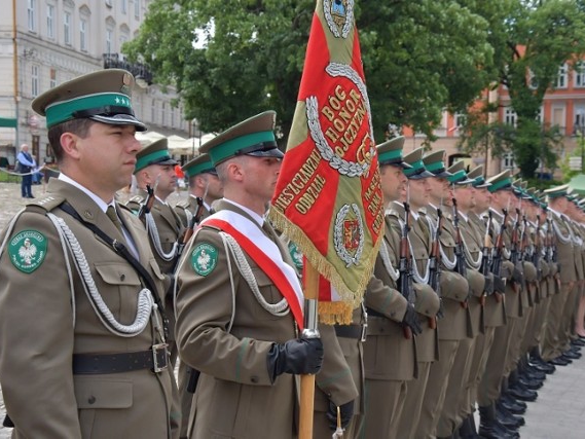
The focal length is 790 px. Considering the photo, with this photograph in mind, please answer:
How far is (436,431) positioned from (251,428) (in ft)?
10.4

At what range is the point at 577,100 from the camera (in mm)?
59477

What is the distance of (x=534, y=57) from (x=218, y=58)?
27367mm

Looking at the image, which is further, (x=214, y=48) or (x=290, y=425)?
(x=214, y=48)

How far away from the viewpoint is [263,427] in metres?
3.25

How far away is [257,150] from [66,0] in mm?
46704

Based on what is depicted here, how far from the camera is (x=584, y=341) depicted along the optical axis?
11398mm

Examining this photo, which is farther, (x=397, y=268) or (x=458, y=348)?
(x=458, y=348)

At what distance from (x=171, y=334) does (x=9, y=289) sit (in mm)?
3207

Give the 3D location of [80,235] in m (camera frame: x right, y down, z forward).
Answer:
(-0.71, 0.06, 2.66)

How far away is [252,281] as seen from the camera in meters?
3.24

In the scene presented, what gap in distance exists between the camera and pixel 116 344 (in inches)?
105

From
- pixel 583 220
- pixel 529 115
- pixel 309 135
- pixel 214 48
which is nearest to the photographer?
pixel 309 135

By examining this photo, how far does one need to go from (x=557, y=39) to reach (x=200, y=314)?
143 feet

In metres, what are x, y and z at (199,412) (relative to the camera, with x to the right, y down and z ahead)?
(-0.39, 0.82, 3.36)

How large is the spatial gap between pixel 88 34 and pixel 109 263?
49036 mm

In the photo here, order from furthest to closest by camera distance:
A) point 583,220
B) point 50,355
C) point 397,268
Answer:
point 583,220 > point 397,268 > point 50,355

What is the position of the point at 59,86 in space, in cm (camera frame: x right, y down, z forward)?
(-82, -46, 278)

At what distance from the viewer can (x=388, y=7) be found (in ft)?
73.8

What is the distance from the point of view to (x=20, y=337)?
8.08 ft

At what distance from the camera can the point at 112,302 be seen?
2.66m

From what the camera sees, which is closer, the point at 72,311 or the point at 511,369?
the point at 72,311

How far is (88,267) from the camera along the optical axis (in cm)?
262
